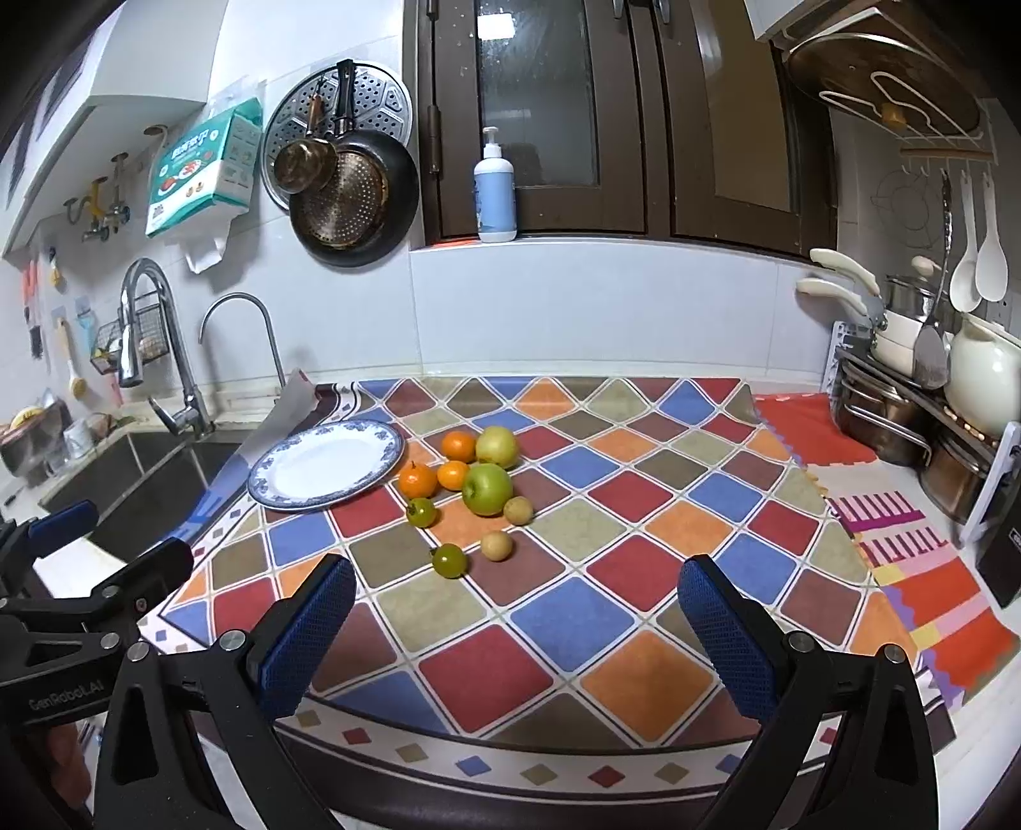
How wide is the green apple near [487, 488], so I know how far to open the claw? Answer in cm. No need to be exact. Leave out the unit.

5

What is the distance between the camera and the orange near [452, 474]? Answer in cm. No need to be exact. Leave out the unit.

41

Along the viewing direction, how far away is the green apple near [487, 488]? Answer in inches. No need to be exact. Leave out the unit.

14

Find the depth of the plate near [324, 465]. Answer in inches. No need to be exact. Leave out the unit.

19

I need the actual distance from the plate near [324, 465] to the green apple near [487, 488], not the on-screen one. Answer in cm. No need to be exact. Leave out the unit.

25

